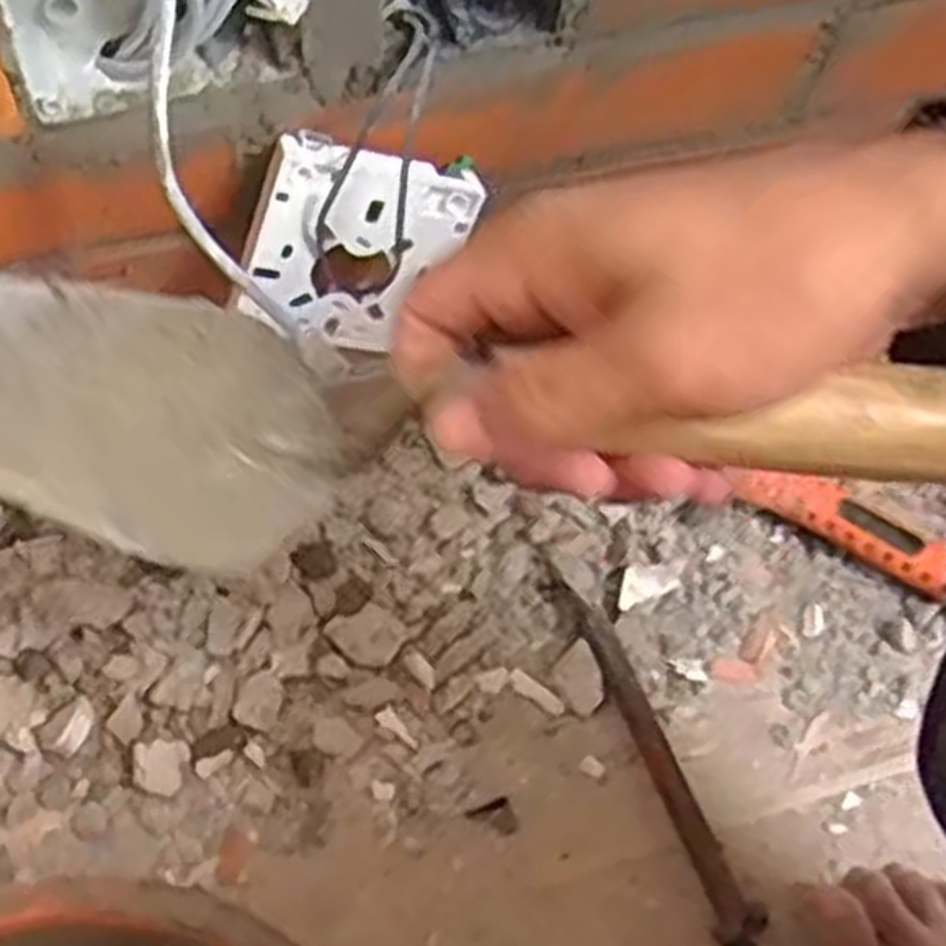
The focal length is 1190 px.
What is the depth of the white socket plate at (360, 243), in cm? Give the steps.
Edges: (267, 169), (472, 232)
Physical span ≈ 8.9 cm
Span in pixels = √((472 - 267)² + (232 - 169)²) = 214 px
Depth = focal length · physical span / span in pixels = 1190 · 8.9 / 214 = 49.5 cm
